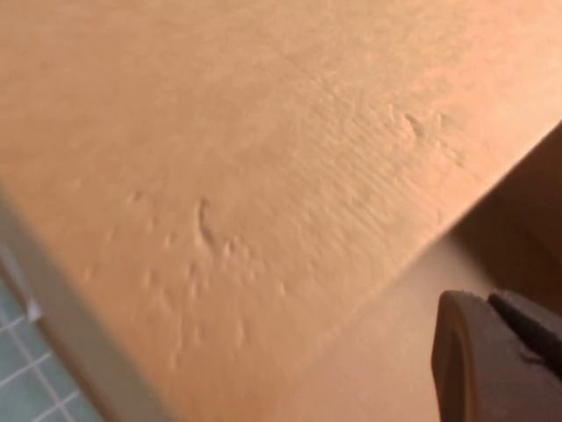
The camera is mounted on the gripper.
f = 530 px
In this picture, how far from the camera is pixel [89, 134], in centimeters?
Roughly 17.4 centimeters.
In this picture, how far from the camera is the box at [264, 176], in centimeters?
Roughly 17.3 centimeters.
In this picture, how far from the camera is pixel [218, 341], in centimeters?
Roughly 13.9 centimeters.
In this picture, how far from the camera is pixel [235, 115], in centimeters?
Roughly 18.8 centimeters.
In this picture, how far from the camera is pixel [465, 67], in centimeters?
Roughly 22.3 centimeters.
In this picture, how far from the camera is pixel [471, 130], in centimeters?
Roughly 20.0 centimeters.
